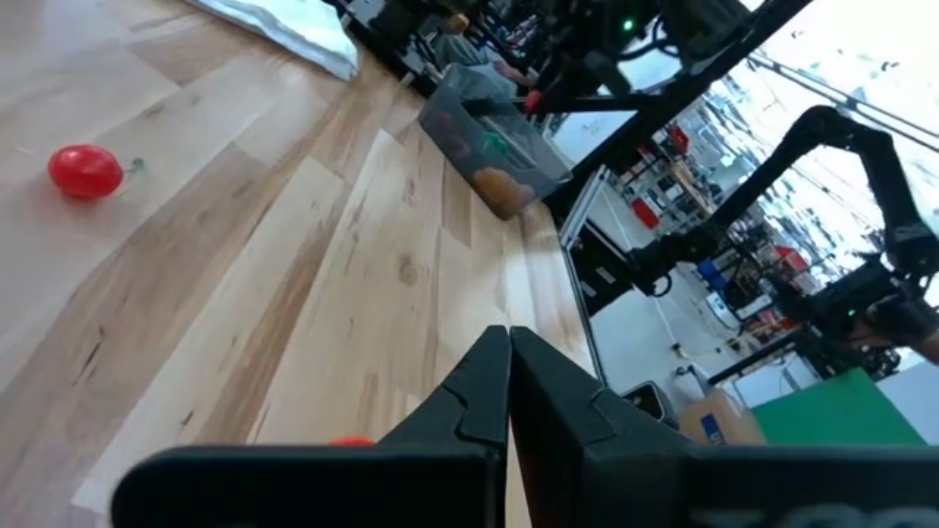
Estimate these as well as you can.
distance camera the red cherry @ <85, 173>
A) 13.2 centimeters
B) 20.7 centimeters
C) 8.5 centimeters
B
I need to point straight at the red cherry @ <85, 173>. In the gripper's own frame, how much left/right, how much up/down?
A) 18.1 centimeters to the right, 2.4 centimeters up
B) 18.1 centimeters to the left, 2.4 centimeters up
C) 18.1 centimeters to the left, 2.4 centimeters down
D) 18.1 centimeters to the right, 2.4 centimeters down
B
